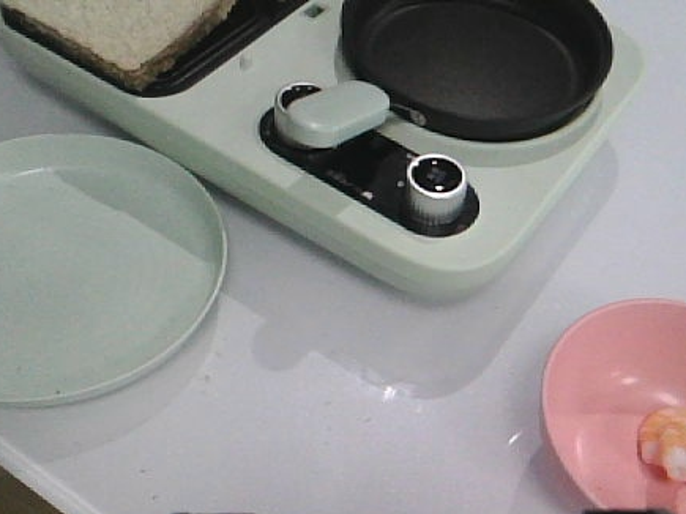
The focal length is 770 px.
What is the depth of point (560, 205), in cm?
50.5
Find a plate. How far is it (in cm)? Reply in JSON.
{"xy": [65, 256], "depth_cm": 43.8}
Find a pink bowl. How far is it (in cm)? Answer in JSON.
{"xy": [633, 358], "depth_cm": 40.8}
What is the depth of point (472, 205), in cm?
41.2
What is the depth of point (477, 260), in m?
0.40
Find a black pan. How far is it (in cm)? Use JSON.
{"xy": [475, 70], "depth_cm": 48.2}
